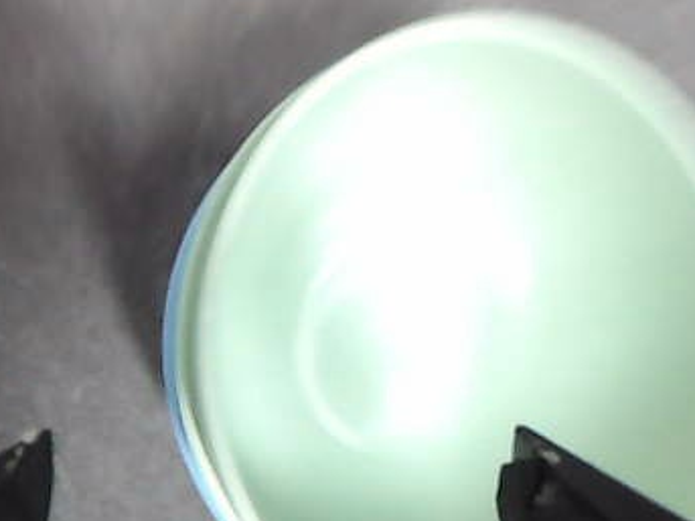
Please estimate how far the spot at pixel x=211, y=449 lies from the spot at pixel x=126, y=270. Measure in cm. 7.9
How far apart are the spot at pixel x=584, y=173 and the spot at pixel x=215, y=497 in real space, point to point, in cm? 12.7
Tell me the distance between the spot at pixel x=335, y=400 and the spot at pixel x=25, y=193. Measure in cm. 10.5
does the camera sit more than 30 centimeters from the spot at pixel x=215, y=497 No.
